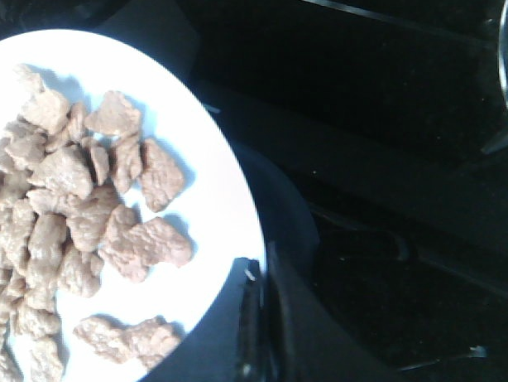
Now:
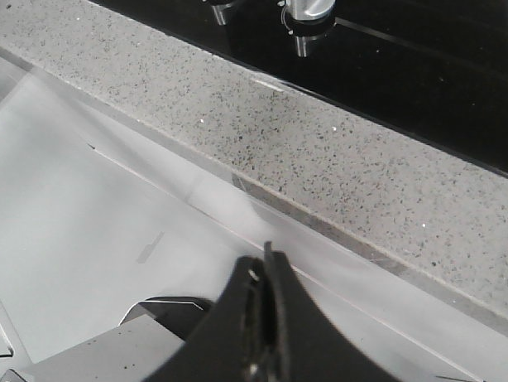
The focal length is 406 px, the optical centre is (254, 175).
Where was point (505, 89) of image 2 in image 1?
out of view
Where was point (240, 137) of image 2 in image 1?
out of view
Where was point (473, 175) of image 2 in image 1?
out of view
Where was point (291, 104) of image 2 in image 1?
out of view
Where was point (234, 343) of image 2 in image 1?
on the gripper
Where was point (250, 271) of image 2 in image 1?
on the gripper
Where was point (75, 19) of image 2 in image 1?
out of view
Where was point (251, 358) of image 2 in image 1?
on the gripper
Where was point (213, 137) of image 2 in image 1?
out of view
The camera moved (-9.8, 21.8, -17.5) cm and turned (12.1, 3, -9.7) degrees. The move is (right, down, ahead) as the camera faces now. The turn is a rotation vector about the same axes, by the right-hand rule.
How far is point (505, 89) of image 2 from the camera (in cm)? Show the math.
Match in image 1: out of view, so can't triangulate
Depth by eye ~ 29.7 cm
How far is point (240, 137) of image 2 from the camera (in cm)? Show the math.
Match in image 1: out of view, so can't triangulate
Depth by eye ~ 32.4 cm
